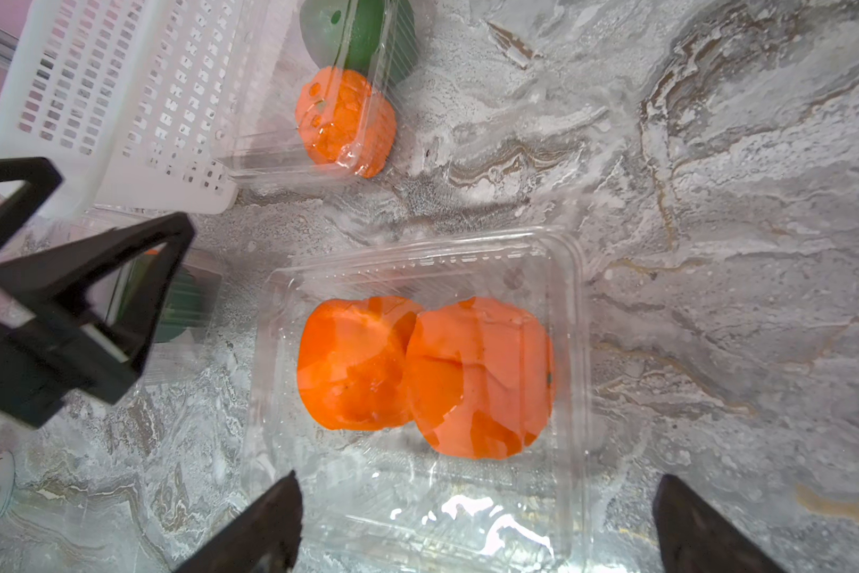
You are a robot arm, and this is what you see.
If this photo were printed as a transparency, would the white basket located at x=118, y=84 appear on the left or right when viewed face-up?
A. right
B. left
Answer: B. left
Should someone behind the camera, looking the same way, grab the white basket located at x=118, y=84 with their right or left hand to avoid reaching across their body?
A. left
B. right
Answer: A. left
